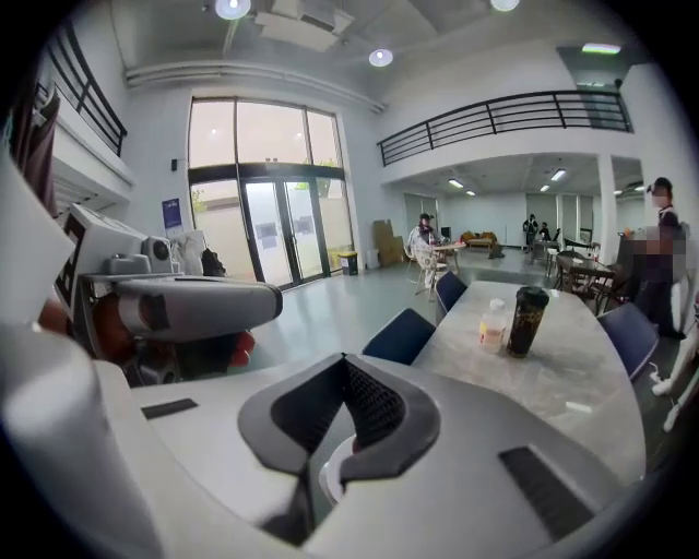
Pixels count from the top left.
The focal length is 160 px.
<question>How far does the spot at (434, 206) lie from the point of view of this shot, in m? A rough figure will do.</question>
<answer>5.65</answer>
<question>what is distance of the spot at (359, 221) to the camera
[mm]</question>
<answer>3884</answer>
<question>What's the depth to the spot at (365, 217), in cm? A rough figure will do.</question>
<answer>397</answer>
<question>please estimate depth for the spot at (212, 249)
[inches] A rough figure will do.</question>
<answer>99</answer>
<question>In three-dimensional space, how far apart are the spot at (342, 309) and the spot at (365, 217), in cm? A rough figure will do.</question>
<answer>255</answer>
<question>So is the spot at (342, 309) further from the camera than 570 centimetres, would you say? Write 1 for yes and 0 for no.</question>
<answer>0</answer>
